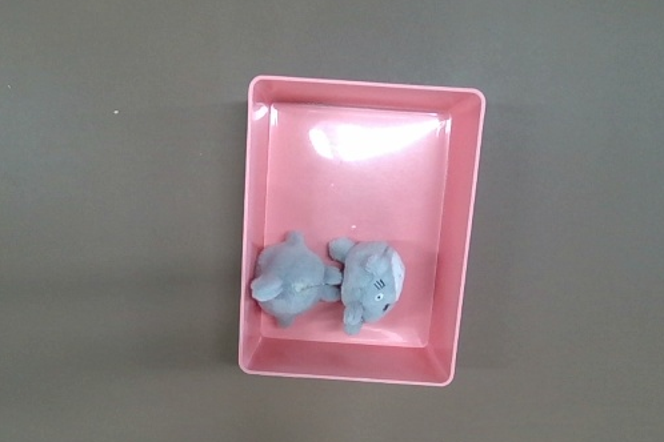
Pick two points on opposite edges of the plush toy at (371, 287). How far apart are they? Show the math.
Actual span ≈ 9.0 cm
Edges: (363, 243), (378, 318)
Apparent span = √((378 − 363)² + (318 − 243)²) = 76 px
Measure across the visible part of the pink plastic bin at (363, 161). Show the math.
Actual span ≈ 32.5 cm
Edges: (349, 378), (367, 82)
Apparent span = √((367 − 349)² + (378 − 82)²) = 297 px
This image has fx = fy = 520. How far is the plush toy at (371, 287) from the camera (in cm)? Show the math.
Distance = focal length × actual span ÷ apparent span = 520 × 9.0 ÷ 76 = 61.6 cm
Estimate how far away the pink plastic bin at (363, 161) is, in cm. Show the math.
Distance = focal length × actual span ÷ apparent span = 520 × 32.5 ÷ 297 = 56.9 cm
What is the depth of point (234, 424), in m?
0.700
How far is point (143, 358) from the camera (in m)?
0.685
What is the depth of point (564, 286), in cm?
65.3
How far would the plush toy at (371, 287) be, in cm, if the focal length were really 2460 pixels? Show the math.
Distance = focal length × actual span ÷ apparent span = 2460 × 9.0 ÷ 76 = 291.3 cm
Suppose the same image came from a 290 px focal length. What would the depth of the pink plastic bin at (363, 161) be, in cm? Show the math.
Distance = focal length × actual span ÷ apparent span = 290 × 32.5 ÷ 297 = 31.7 cm
